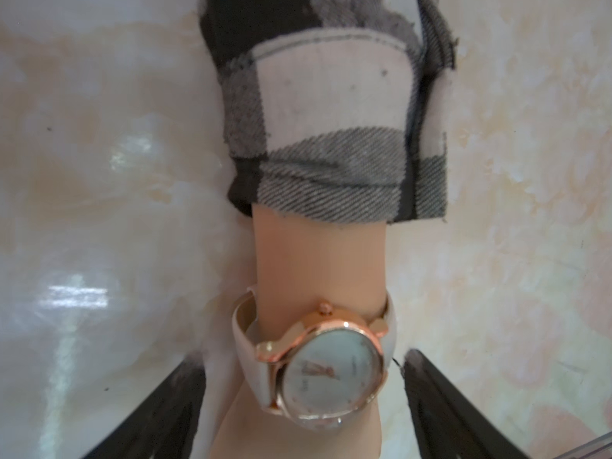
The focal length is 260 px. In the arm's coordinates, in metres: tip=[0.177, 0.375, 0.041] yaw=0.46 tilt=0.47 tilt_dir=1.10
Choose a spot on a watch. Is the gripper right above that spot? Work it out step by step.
Watch: pixel (293, 374)
Going straight down, the gripper lands at: (300, 371)
Error right in the image ≈ -0.008 m
Error up in the image ≈ 0.013 m
Image right, in the arm's axes = (cos(yaw), sin(yaw)) = (cos(0.46), sin(0.46)) = (0.896, 0.444)
Image up, in the arm's axes = (-sin(yaw), cos(yaw)) = (-0.444, 0.896)
Move = error right × image right + error up × image up = -0.008 × (0.896, 0.444) + 0.013 × (-0.444, 0.896) = (-0.013, 0.008) m
Goal = tip + move = (0.177, 0.375) + (-0.013, 0.008) = (0.164, 0.383) m
Distance to move = √((-0.013)² + 0.008²) = 0.015 m
Lined up (within 0.02 m)? 0.015 < 0.02, so yes
